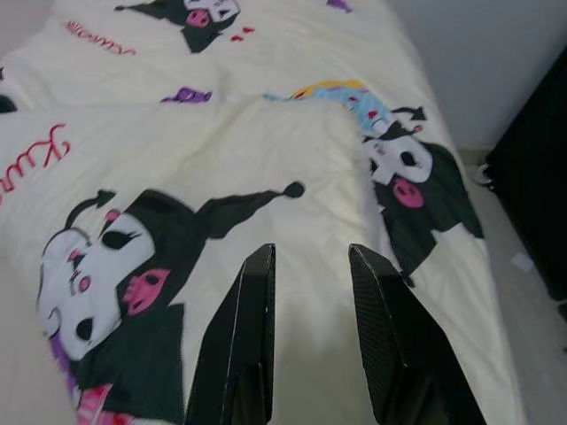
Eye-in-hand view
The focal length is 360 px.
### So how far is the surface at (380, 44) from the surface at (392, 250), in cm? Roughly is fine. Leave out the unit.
38

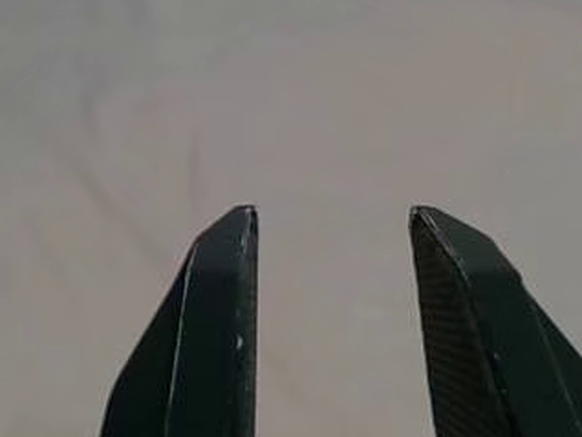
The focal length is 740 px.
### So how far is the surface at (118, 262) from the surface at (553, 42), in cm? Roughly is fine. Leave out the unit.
54

